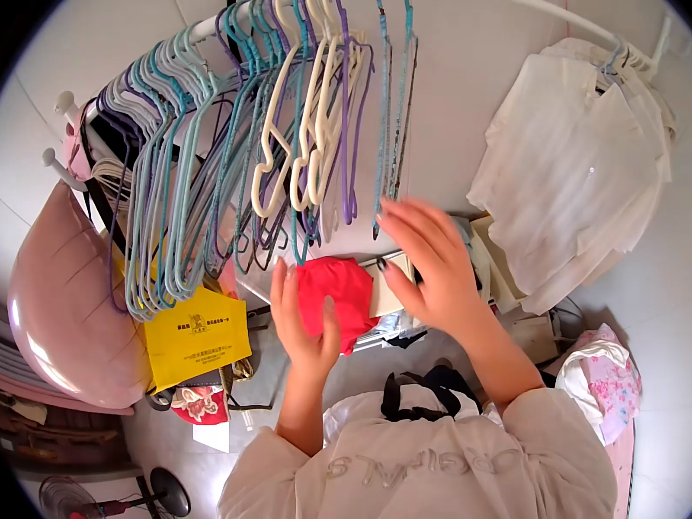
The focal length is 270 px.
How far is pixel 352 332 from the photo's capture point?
0.967 meters

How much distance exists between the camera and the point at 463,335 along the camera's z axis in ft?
0.798

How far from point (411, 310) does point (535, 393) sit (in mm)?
212

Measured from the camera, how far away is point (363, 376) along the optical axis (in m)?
1.279

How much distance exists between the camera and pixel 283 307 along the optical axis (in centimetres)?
24.1

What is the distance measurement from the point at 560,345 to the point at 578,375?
54.0 centimetres

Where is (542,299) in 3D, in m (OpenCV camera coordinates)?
(0.617, 0.122, 0.661)

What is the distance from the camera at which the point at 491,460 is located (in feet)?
0.545

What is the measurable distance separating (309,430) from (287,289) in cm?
20.8

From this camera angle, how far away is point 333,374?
1.263 m

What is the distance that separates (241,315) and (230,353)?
0.084 m

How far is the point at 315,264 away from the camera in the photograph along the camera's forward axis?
1056mm

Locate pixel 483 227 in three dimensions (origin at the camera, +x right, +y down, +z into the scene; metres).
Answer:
(0.600, -0.146, 1.049)

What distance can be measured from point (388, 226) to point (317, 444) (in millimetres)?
318

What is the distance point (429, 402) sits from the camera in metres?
0.402

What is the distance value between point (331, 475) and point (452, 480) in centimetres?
10.9

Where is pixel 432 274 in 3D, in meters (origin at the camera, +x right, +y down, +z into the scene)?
(0.066, 0.011, 0.195)

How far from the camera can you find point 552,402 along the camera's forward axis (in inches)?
8.06
